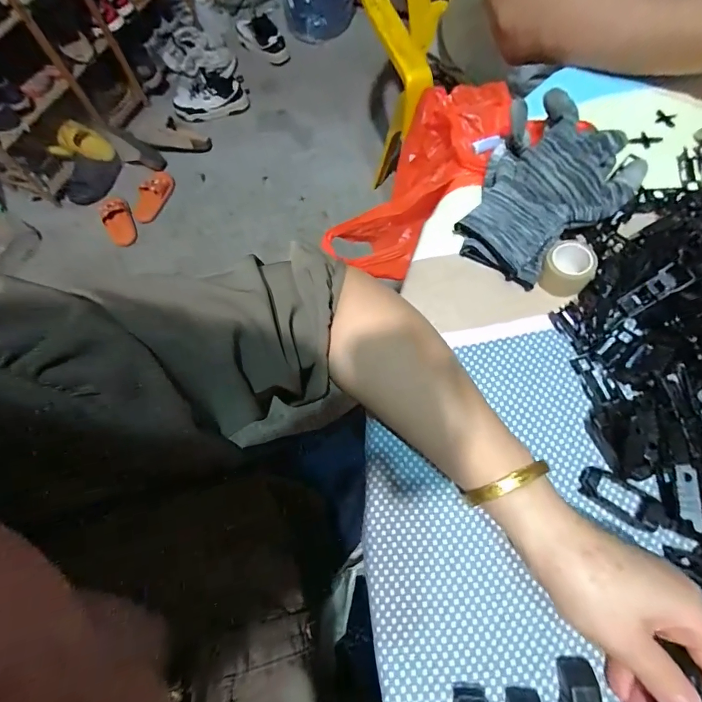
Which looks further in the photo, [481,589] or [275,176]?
[275,176]

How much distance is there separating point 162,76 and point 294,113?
675 millimetres

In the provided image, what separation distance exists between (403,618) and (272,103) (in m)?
1.792

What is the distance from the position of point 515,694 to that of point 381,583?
9.6 centimetres

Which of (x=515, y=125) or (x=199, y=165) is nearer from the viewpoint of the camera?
(x=515, y=125)

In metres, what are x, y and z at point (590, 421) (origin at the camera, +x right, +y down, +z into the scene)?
(0.173, 0.051, 0.286)

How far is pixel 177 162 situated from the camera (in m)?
1.594

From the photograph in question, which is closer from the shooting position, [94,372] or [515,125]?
[94,372]

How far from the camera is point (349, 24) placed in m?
1.776

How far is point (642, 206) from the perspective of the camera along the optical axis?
33.9 cm

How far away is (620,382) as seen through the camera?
0.295m

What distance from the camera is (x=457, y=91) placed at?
1.424 feet

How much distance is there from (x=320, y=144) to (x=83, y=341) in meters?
1.565

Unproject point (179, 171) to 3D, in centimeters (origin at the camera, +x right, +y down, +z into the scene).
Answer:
(-68.3, -71.4, 158.1)

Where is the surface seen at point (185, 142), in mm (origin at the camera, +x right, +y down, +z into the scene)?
(-669, -843, 1607)

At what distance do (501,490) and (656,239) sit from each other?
23.7 centimetres

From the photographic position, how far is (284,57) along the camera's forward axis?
1.754 m

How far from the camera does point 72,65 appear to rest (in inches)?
56.40

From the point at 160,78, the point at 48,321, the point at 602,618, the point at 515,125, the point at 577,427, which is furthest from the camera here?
the point at 160,78

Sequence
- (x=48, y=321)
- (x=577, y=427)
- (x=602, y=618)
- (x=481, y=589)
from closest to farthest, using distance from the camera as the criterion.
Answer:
(x=48, y=321) < (x=602, y=618) < (x=481, y=589) < (x=577, y=427)

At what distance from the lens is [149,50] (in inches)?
67.42

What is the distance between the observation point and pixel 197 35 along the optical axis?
176.1 centimetres

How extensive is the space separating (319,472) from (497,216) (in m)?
0.361
